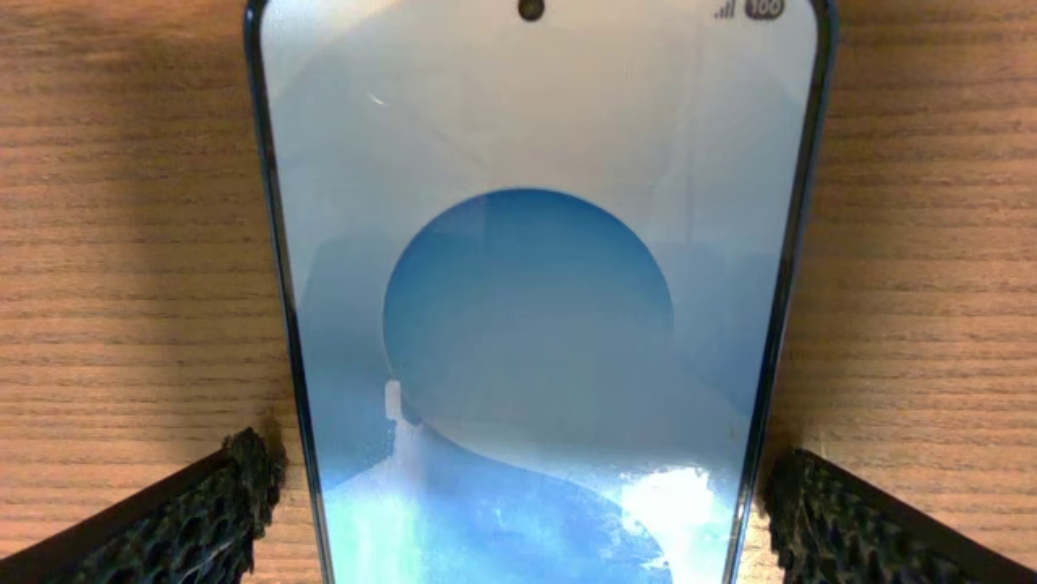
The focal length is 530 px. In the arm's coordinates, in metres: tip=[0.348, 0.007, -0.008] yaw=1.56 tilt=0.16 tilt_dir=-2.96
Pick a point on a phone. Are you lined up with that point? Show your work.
Phone: pixel (538, 154)
Where the gripper would land: (517, 478)
Gap right in the image ≈ 0.002 m
Gap up in the image ≈ 0.056 m
Image right, in the arm's axes = (cos(yaw), sin(yaw)) = (cos(1.56), sin(1.56)) = (0.011, 1.000)
Image up, in the arm's axes = (-sin(yaw), cos(yaw)) = (-1.000, 0.011)
Move = gap right × image right + gap up × image up = 0.002 × (0.011, 1.000) + 0.056 × (-1.000, 0.011) = (-0.056, 0.003) m
New position = tip + move = (0.348, 0.007) + (-0.056, 0.003) = (0.292, 0.010) m
Length of the move = √((-0.056)² + 0.003²) = 0.056 m
Lined up (within 0.02 m)? 0.056 ≥ 0.02, so no
